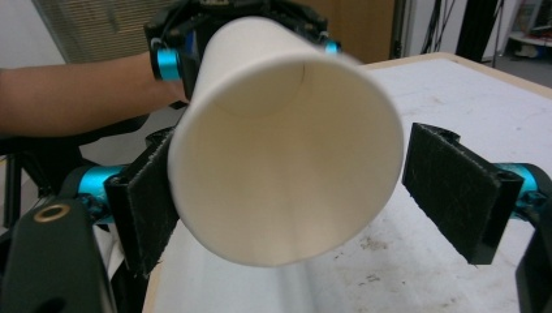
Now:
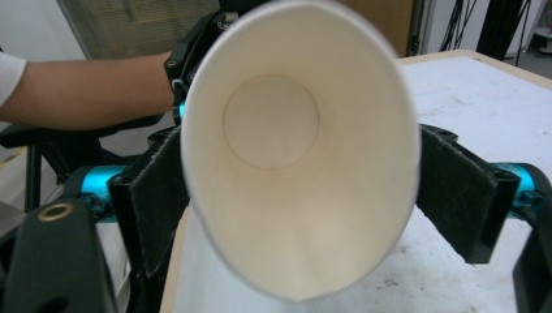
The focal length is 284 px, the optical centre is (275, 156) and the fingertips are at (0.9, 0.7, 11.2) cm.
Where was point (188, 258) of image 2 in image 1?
[169, 264]
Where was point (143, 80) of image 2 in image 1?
[125, 78]
